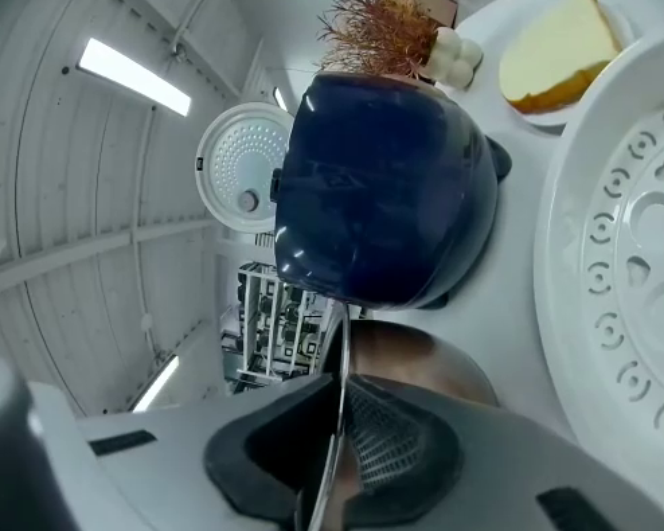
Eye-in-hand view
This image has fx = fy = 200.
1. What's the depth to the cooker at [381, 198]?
0.145 m
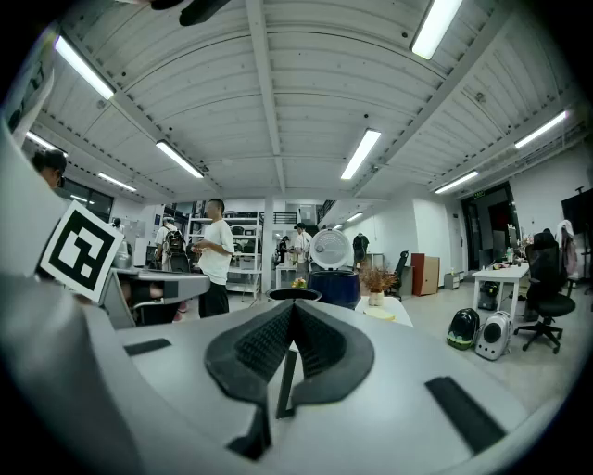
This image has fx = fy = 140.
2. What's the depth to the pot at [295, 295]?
0.645 m
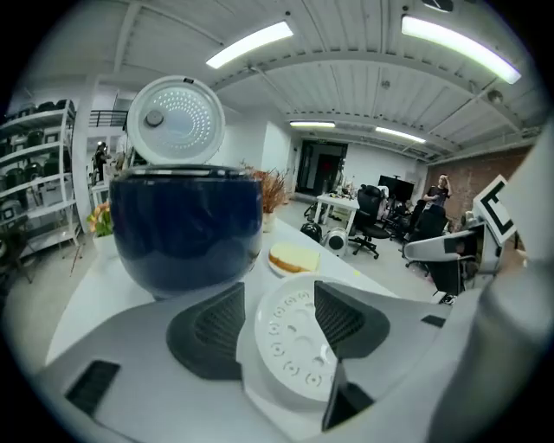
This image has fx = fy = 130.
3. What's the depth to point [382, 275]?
1.478 m
